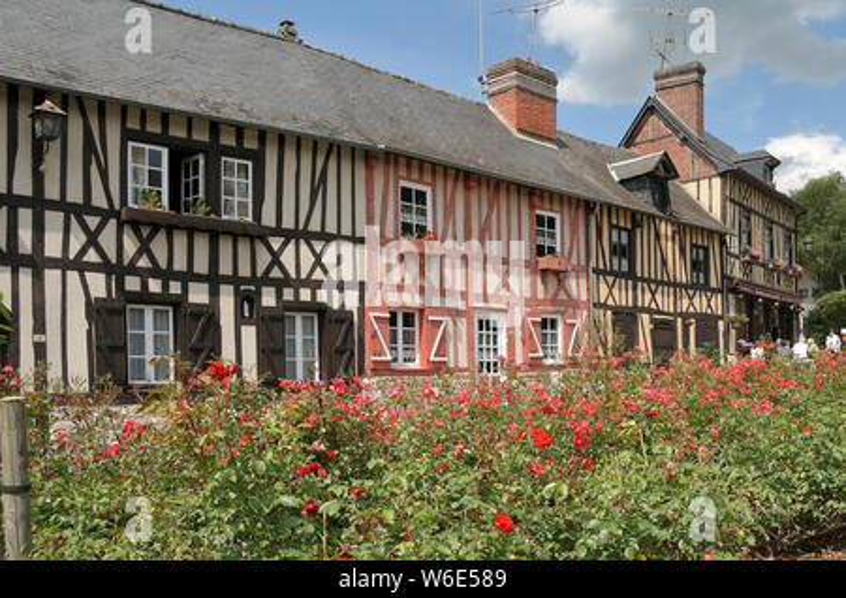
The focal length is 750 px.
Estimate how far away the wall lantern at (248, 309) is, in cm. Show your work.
Edges: (247, 293), (247, 321)
Physical span ≈ 34.7 cm
Span in the image = 321 - 293 = 28 px
Distance from the camera = focal length * physical span / span in the image = 750 * 34.7 / 28 = 929.5 cm
